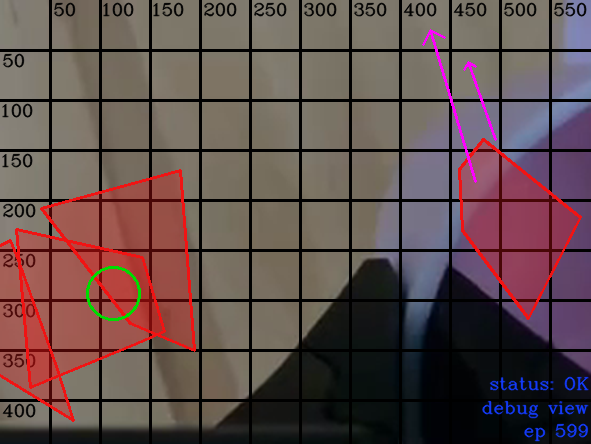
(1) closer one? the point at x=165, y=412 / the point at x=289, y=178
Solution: the point at x=289, y=178
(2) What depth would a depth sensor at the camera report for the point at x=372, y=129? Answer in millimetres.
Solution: approximately 277 mm
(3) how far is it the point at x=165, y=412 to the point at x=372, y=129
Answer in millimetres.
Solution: approximately 160 mm
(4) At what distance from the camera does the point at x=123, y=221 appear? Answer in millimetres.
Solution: approximately 318 mm
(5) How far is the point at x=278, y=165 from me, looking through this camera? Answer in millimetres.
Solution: approximately 279 mm
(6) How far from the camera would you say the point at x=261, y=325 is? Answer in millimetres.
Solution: approximately 279 mm
